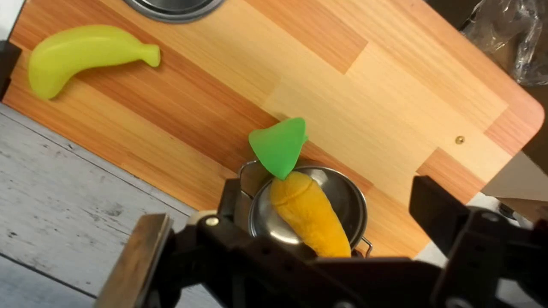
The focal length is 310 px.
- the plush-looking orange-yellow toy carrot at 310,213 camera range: 9.9 inches
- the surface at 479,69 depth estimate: 10.6 inches
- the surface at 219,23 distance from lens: 9.7 inches
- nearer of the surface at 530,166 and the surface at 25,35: The surface at 25,35
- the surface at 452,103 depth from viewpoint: 11.0 inches
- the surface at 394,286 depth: 3.3 inches
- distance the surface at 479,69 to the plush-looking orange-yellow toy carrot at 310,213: 7.5 inches
